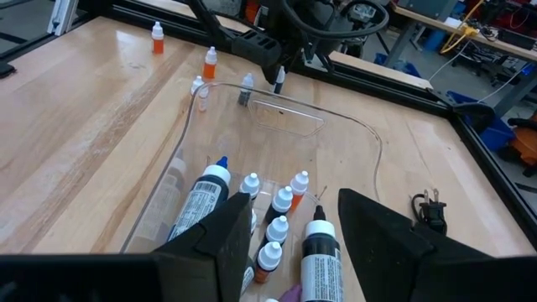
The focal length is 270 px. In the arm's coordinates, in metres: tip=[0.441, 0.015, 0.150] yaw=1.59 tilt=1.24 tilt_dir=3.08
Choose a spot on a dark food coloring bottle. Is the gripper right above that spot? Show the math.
Dark food coloring bottle: at (321, 276)
Where the gripper would land: below the picture
Error right in the picture ≈ 0.057 m
Error up in the picture ≈ 0.026 m
Picture right, in the arm's axes = (cos(yaw), sin(yaw)) = (cos(1.59), sin(1.59)) = (-0.019, 1.000)
Picture up, in the arm's axes = (-sin(yaw), cos(yaw)) = (-1.000, -0.019)
Move = error right * picture right + error up * picture up = 0.057 * (-0.019, 1.000) + 0.026 * (-1.000, -0.019) = (-0.027, 0.057) m
New position = tip + move = (0.441, 0.015) + (-0.027, 0.057) = (0.414, 0.072) m
Distance to move = sqrt((-0.027)^2 + 0.057^2) = 0.063 m
Lined up (within 0.02 m)? 0.063 >= 0.02, so no
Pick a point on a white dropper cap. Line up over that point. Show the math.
White dropper cap: at (269, 257)
Where the gripper would land: below the picture
Error right in the picture ≈ 0.018 m
Error up in the picture ≈ 0.039 m
Picture right, in the arm's axes = (cos(yaw), sin(yaw)) = (cos(1.59), sin(1.59)) = (-0.019, 1.000)
Picture up, in the arm's axes = (-sin(yaw), cos(yaw)) = (-1.000, -0.019)
Move = error right * picture right + error up * picture up = 0.018 * (-0.019, 1.000) + 0.039 * (-1.000, -0.019) = (-0.039, 0.017) m
New position = tip + move = (0.441, 0.015) + (-0.039, 0.017) = (0.402, 0.032) m
Distance to move = sqrt((-0.039)^2 + 0.017^2) = 0.043 m
Already lined up (within 0.02 m)? 0.043 >= 0.02, so no
